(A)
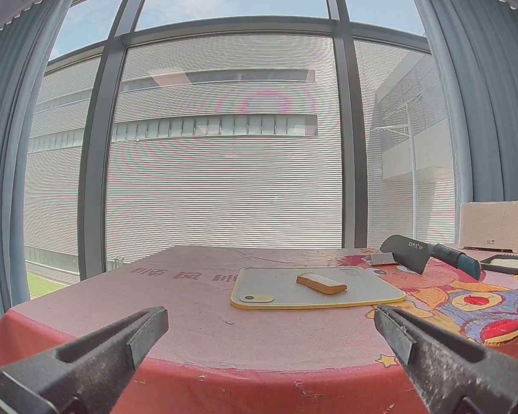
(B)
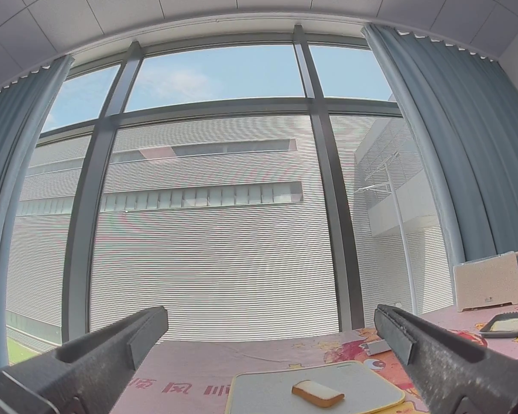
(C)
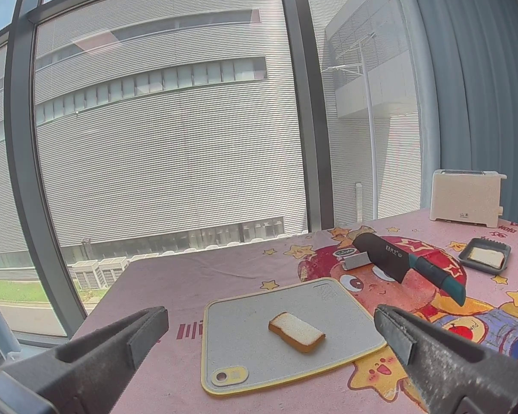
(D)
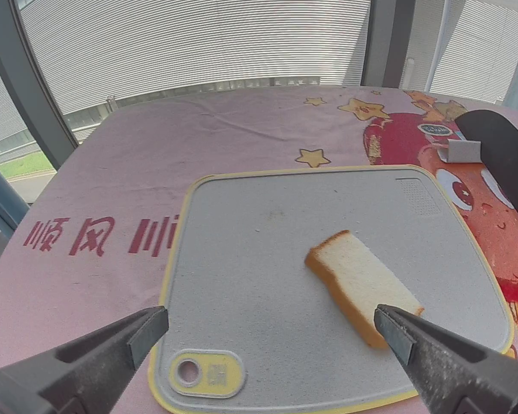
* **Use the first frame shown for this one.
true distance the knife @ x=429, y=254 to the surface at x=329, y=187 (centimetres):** 77.7
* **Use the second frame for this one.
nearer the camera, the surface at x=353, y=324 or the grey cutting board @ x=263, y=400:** grey cutting board @ x=263, y=400
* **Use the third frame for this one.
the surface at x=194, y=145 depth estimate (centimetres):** 97.1
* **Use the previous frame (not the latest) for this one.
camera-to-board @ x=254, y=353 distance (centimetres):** 27.5
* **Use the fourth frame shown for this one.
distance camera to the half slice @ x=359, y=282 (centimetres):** 12.7
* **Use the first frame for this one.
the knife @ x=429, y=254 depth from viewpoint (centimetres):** 36.6
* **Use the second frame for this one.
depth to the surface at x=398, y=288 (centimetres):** 100.1
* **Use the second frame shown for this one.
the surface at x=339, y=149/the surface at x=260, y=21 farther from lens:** surface at x=260, y=21
